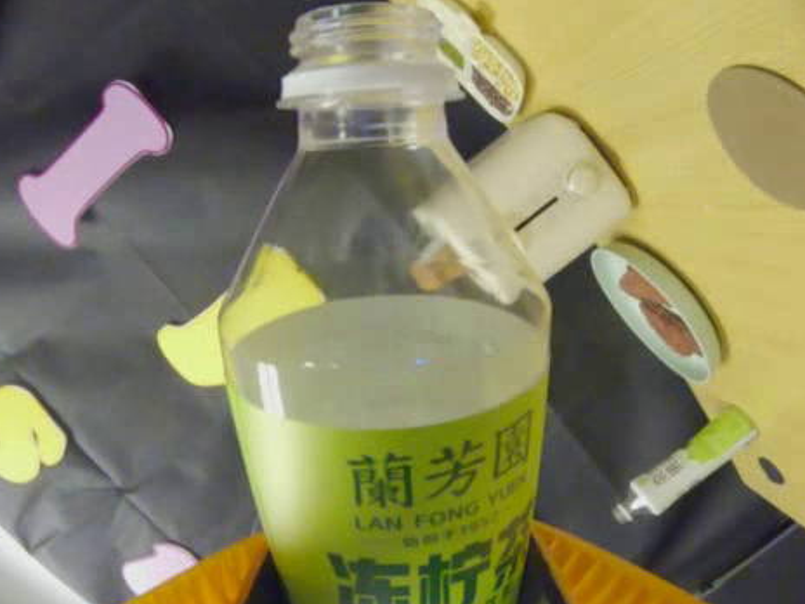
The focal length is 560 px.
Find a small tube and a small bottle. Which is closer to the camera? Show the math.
Small tube: at (661, 485), depth ≈ 57.3 cm
Small bottle: at (384, 316), depth ≈ 8.7 cm
Compare the depths: 8.7 < 57.3
Closer: small bottle
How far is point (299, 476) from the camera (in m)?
0.09
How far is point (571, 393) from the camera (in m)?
0.79
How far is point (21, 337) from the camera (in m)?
0.82
